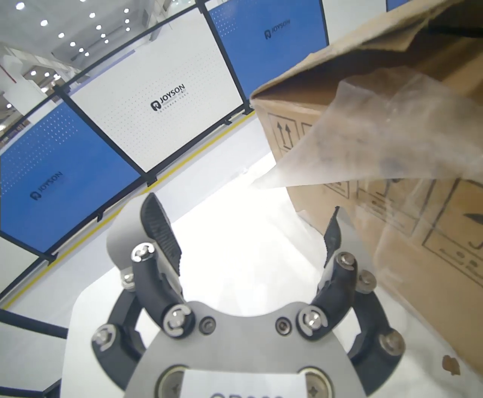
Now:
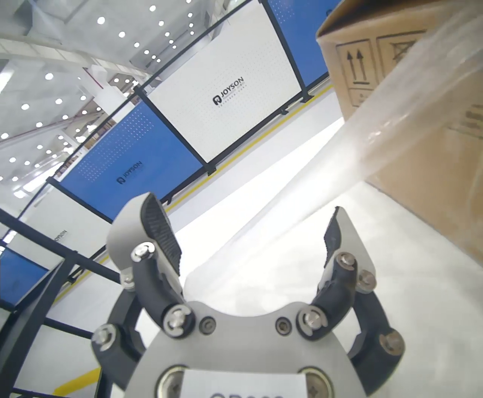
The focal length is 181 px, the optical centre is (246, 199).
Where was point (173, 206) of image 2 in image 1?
[105, 222]
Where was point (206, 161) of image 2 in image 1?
[145, 170]
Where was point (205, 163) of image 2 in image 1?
[143, 173]
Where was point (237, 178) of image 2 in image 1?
[182, 188]
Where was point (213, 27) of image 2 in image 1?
[152, 29]
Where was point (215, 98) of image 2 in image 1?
[153, 104]
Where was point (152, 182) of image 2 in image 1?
[76, 197]
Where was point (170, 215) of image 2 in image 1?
[103, 233]
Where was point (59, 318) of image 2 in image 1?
out of view
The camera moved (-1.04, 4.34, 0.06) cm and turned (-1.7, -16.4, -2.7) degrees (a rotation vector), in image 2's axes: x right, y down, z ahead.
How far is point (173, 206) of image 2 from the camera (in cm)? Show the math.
Match in image 1: (105, 222)
Lens distortion: too large to triangulate
Depth ~ 232.6 cm
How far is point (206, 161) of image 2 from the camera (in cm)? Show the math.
Match in image 1: (145, 170)
Lens distortion: small
Without the rotation = (145, 170) rotated by (1.7, 16.4, 2.7) degrees = (206, 165)
Shift in y = 165 - 161 = 4 px, too small to triangulate
Depth ~ 228.4 cm
